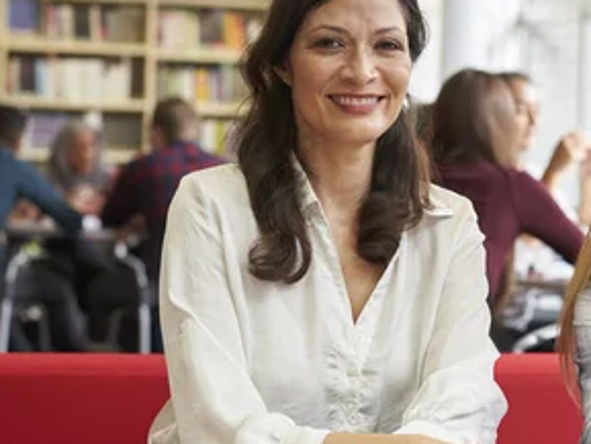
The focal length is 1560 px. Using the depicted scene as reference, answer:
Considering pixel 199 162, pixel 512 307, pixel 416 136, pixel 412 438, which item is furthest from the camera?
pixel 199 162

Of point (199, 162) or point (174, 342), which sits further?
point (199, 162)

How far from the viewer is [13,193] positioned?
22.5 ft

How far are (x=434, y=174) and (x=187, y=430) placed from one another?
649 mm

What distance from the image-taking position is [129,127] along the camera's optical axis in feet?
35.6

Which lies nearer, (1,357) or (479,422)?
(479,422)

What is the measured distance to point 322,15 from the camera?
2145 mm

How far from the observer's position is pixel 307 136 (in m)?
2.23

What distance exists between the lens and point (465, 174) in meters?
4.28

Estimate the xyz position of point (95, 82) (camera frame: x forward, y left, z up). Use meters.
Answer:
(10.72, 1.35, 0.94)

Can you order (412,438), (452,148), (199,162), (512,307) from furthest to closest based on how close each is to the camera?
(199,162) → (512,307) → (452,148) → (412,438)

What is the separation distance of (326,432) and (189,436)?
179 millimetres

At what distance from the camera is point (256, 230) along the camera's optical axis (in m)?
2.12

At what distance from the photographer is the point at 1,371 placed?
7.87 ft

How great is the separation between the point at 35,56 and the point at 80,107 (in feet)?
1.57

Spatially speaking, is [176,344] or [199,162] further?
[199,162]

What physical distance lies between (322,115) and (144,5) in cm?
885

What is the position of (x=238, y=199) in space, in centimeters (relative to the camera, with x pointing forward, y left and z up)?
(215, 8, 3)

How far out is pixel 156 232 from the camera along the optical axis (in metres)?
6.62

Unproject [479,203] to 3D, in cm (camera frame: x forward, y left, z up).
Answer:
(430, -51, 5)

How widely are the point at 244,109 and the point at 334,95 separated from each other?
245mm

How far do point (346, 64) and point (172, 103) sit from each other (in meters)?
4.78

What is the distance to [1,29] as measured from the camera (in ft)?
35.0
